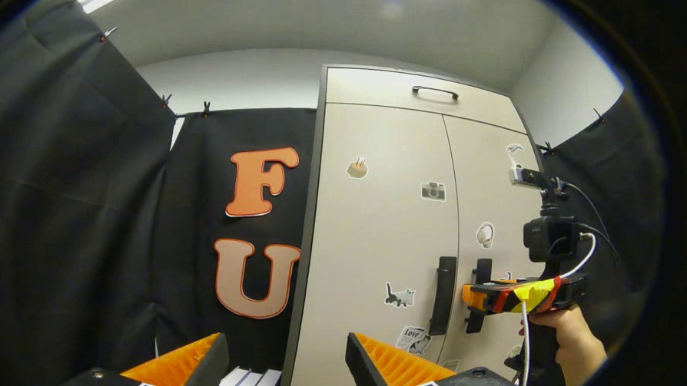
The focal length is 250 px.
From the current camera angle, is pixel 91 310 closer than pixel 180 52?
Yes

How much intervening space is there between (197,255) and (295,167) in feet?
1.757

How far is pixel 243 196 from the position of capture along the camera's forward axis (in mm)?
848

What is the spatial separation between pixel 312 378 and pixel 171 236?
0.775 meters

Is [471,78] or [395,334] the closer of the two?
[395,334]

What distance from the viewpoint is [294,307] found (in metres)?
0.339

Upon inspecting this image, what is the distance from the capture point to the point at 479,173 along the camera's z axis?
1.448 feet

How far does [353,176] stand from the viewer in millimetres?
426

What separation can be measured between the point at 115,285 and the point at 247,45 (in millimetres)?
2506

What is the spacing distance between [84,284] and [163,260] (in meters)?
0.354

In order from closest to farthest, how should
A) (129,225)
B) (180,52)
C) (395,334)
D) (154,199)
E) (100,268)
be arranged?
(395,334)
(100,268)
(129,225)
(154,199)
(180,52)

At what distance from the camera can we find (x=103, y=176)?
1.632 ft

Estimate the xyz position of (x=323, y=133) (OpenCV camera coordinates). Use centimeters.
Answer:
(-3.5, -13.2, 46.3)

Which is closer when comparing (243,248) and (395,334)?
(395,334)

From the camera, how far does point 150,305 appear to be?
59.2cm

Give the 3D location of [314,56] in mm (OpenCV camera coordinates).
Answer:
(-181, -1435, 1934)

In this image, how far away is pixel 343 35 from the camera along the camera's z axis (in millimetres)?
1857

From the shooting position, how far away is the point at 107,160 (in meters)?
0.519

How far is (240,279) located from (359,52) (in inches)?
94.10

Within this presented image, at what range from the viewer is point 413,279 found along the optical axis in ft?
1.196

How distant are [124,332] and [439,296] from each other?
0.931 metres

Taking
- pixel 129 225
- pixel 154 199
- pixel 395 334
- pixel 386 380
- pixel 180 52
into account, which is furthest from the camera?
pixel 180 52

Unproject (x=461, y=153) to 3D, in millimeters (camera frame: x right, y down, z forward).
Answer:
(244, -95, 457)
